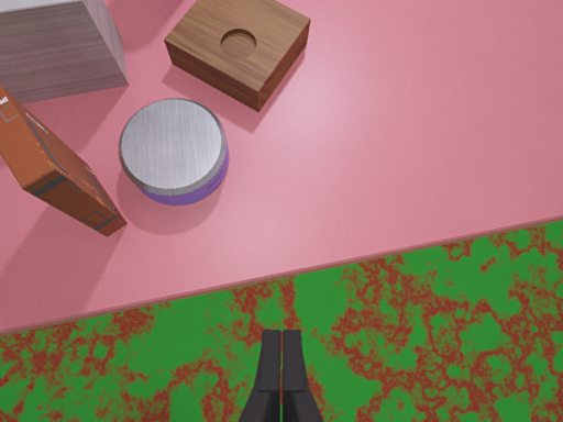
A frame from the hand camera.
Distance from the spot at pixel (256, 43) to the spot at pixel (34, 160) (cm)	20.6 cm
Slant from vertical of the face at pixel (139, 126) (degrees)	90°
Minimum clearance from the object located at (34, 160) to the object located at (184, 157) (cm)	2.3 cm
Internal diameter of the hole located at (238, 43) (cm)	3.1 cm
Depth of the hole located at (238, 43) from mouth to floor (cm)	0.5 cm
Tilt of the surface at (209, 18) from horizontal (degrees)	0°
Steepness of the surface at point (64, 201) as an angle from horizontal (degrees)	90°
